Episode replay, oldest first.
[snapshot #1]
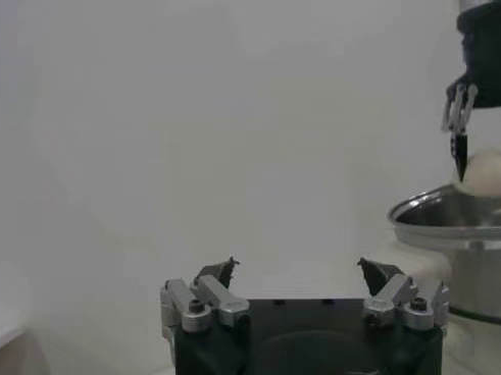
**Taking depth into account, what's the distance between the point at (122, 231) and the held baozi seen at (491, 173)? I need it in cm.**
60.3

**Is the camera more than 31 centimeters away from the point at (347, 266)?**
yes

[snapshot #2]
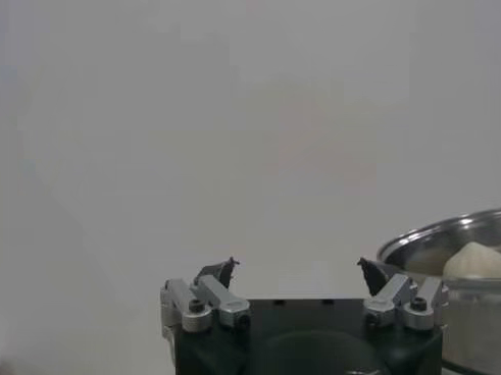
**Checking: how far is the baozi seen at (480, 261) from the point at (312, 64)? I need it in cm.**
45.2

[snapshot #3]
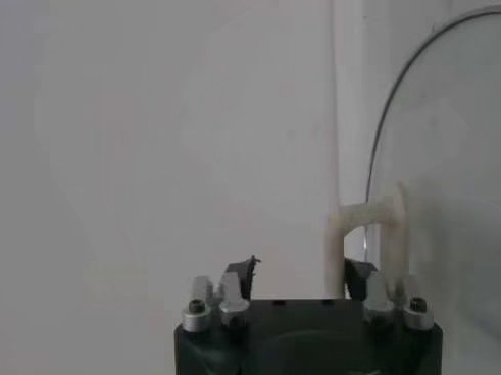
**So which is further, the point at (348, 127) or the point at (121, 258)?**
point at (121, 258)

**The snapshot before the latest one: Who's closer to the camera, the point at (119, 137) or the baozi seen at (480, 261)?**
baozi seen at (480, 261)

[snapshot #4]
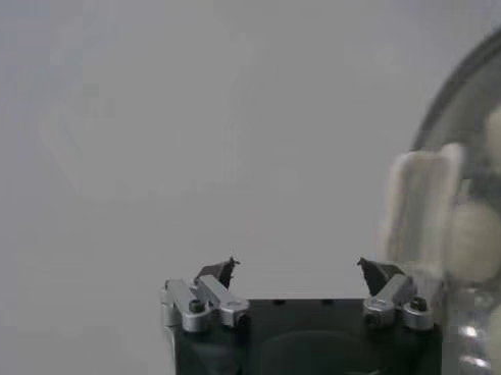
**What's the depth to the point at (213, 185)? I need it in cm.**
58.3

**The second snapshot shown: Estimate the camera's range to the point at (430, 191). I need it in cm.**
64.8

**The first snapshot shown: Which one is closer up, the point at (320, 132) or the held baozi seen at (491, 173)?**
held baozi seen at (491, 173)

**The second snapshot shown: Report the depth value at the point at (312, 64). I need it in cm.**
63.9

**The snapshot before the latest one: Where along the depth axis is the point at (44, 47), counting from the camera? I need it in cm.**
50.0

